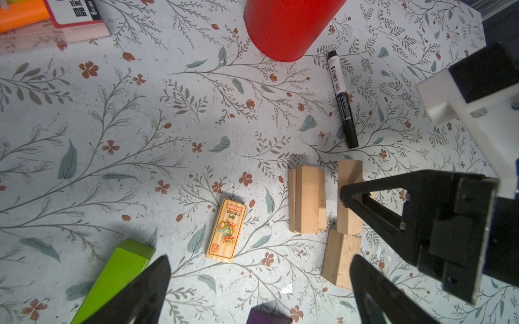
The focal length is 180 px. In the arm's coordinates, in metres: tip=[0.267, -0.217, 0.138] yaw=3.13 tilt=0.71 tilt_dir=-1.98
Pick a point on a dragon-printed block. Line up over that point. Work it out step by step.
Dragon-printed block: at (226, 231)
Where the gripper would land: (224, 230)
Error right in the picture ≈ 0.001 m
Error up in the picture ≈ -0.001 m
Picture right, in the arm's axes = (cos(yaw), sin(yaw)) = (cos(3.13), sin(3.13)) = (-1.000, 0.012)
Picture up, in the arm's axes = (-sin(yaw), cos(yaw)) = (-0.012, -1.000)
Move = error right × picture right + error up × picture up = 0.001 × (-1.000, 0.012) + (-0.001) × (-0.012, -1.000) = (-0.001, 0.001) m
Goal = tip + move = (0.267, -0.217) + (-0.001, 0.001) = (0.266, -0.216) m
Length of the move = √((-0.001)² + 0.001²) = 0.001 m
Lined up to begin with (within 0.02 m)? 0.001 < 0.02, so yes
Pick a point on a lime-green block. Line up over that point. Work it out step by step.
Lime-green block: at (117, 269)
Where the gripper would land: (224, 230)
Error right in the picture ≈ -0.091 m
Error up in the picture ≈ -0.022 m
Picture right, in the arm's axes = (cos(yaw), sin(yaw)) = (cos(3.13), sin(3.13)) = (-1.000, 0.012)
Picture up, in the arm's axes = (-sin(yaw), cos(yaw)) = (-0.012, -1.000)
Move = error right × picture right + error up × picture up = -0.091 × (-1.000, 0.012) + (-0.022) × (-0.012, -1.000) = (0.091, 0.021) m
Goal = tip + move = (0.267, -0.217) + (0.091, 0.021) = (0.358, -0.196) m
Length of the move = √(0.091² + 0.021²) = 0.093 m
Lined up to begin with (within 0.02 m)? 0.093 ≥ 0.02, so no
